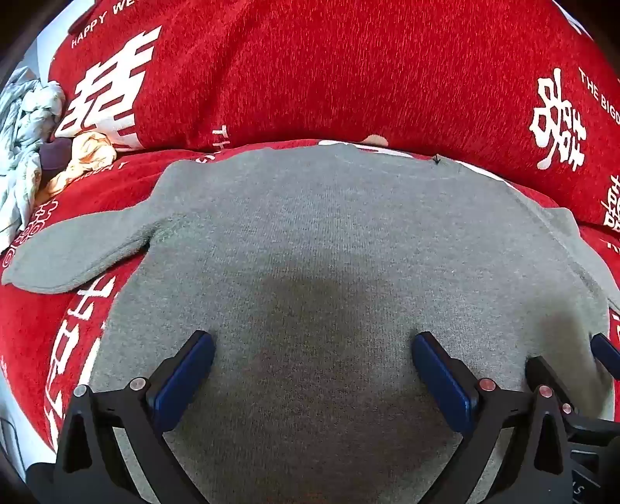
camera range to the small grey knit sweater near (310,240): 15.8 centimeters.
